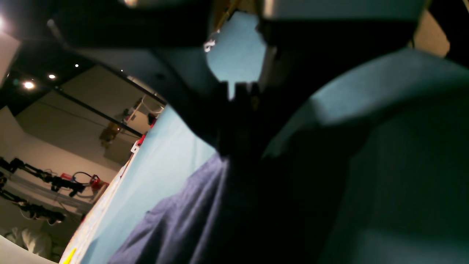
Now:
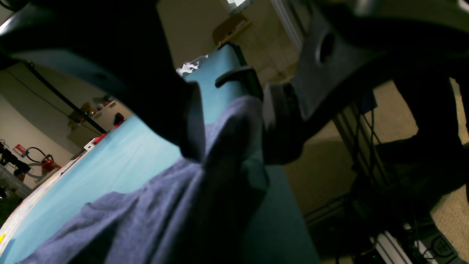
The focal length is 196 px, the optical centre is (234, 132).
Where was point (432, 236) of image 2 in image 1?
out of view
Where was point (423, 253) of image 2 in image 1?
out of view
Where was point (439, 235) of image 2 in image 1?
out of view
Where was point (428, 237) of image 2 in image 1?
out of view
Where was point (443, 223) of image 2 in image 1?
out of view
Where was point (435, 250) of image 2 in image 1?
out of view
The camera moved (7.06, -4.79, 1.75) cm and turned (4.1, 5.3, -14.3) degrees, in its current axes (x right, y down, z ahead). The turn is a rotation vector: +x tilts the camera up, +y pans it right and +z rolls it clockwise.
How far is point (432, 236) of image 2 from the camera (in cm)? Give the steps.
Same point in image 1: out of view, so can't triangulate
Estimated depth ≈ 52.6 cm
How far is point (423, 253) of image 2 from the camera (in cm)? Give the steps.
Same point in image 1: out of view, so can't triangulate
Estimated depth ≈ 50.9 cm
